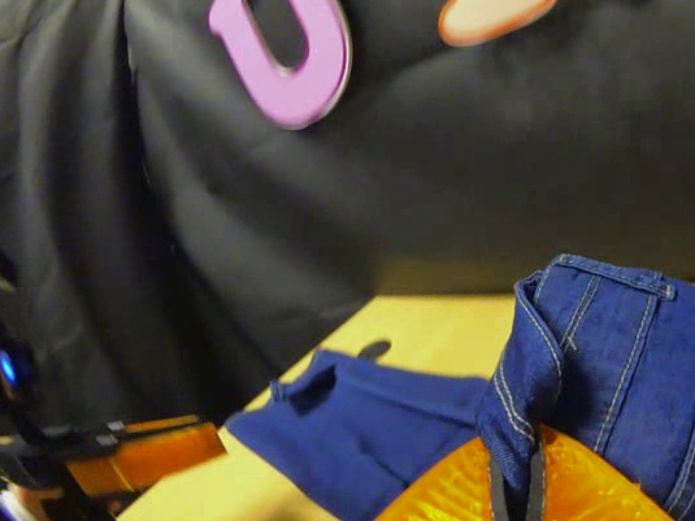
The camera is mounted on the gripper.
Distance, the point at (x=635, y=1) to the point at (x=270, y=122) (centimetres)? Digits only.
51.8
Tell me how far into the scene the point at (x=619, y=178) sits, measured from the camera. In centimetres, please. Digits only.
34.2
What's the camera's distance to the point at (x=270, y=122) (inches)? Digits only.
23.9
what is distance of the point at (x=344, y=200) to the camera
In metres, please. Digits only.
0.609
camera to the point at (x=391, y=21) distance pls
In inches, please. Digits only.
15.8
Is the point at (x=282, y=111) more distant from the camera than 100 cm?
no
